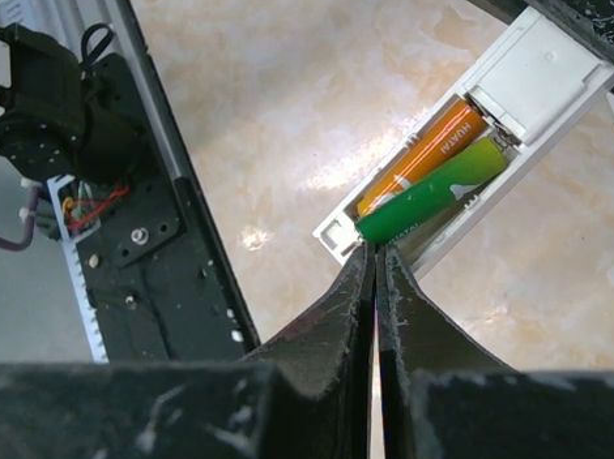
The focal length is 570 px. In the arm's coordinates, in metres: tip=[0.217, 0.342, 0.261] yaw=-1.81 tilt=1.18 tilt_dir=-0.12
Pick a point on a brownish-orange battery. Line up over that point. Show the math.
Brownish-orange battery: at (459, 125)
Where the gripper would land: (486, 314)
Error right in the image ≈ 0.024 m, ignoring height (the point only appears left of the landing spot because of the viewpoint)
Error up in the image ≈ 0.034 m
Image right, in the arm's axes = (cos(yaw), sin(yaw)) = (cos(-1.81), sin(-1.81)) = (-0.237, -0.972)
Image up, in the arm's axes = (-sin(yaw), cos(yaw)) = (0.972, -0.237)
Move = error right × image right + error up × image up = 0.024 × (-0.237, -0.972) + 0.034 × (0.972, -0.237) = (0.027, -0.031) m
New position = tip + move = (0.217, 0.342) + (0.027, -0.031) = (0.244, 0.311) m
Distance to move = √(0.027² + (-0.031)²) = 0.041 m
Lined up to begin with (within 0.02 m)? 0.041 ≥ 0.02, so no
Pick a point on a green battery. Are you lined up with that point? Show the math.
Green battery: at (478, 162)
Where the gripper would land: (486, 314)
Error right in the image ≈ 0.028 m
Error up in the image ≈ 0.023 m
Image right, in the arm's axes = (cos(yaw), sin(yaw)) = (cos(-1.81), sin(-1.81)) = (-0.237, -0.972)
Image up, in the arm's axes = (-sin(yaw), cos(yaw)) = (0.972, -0.237)
Move = error right × image right + error up × image up = 0.028 × (-0.237, -0.972) + 0.023 × (0.972, -0.237) = (0.016, -0.033) m
New position = tip + move = (0.217, 0.342) + (0.016, -0.033) = (0.233, 0.309) m
Distance to move = √(0.016² + (-0.033)²) = 0.037 m
Lined up (within 0.02 m)? 0.037 ≥ 0.02, so no
